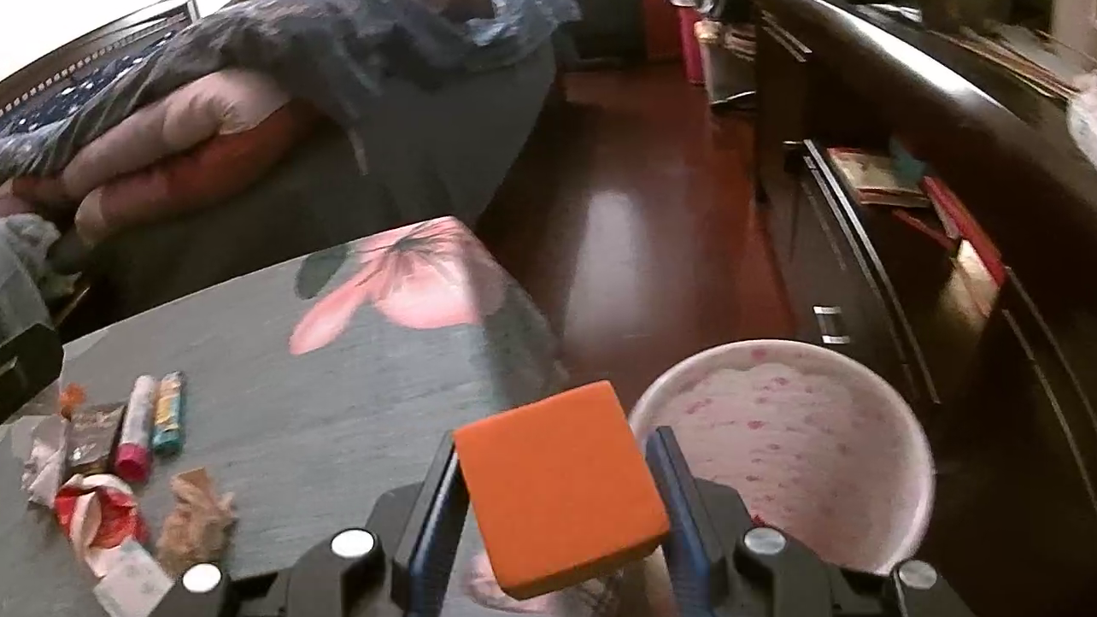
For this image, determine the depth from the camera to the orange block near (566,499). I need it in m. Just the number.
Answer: 0.093
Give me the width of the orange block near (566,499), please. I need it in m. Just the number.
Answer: 0.033
